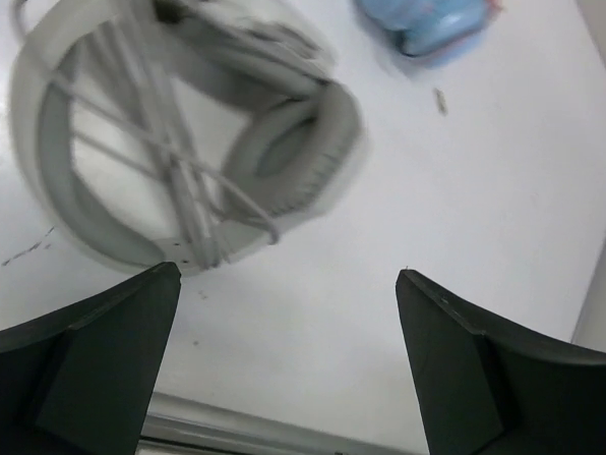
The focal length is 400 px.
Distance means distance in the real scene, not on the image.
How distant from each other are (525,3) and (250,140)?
47.0cm

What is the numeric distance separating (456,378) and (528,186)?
1.917 feet

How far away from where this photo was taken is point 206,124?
12.19 inches

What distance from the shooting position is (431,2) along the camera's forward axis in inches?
13.39

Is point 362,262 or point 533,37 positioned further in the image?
point 533,37

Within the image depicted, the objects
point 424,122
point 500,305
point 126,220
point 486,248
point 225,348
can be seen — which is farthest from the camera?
point 500,305

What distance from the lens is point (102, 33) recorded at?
0.243 m

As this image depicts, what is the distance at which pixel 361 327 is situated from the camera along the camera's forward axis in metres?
0.427

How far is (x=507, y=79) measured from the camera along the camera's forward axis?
527mm

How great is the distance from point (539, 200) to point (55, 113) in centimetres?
63.5

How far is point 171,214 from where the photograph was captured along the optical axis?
0.302 m

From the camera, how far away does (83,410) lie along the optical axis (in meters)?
0.088

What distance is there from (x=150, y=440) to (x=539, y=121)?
630 mm

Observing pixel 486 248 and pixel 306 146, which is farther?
pixel 486 248

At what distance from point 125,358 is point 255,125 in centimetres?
22.6

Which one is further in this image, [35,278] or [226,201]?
[226,201]

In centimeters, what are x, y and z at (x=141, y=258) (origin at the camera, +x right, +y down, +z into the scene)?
(-10.6, 2.0, 26.0)

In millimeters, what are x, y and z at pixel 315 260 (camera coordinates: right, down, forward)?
(12, 31, 383)

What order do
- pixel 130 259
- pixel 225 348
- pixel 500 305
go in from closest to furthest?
pixel 130 259 < pixel 225 348 < pixel 500 305

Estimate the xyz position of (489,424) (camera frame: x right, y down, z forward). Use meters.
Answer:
(0.035, 0.038, 0.075)

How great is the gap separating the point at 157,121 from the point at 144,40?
77 mm

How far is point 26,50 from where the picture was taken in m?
0.181

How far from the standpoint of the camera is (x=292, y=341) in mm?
379
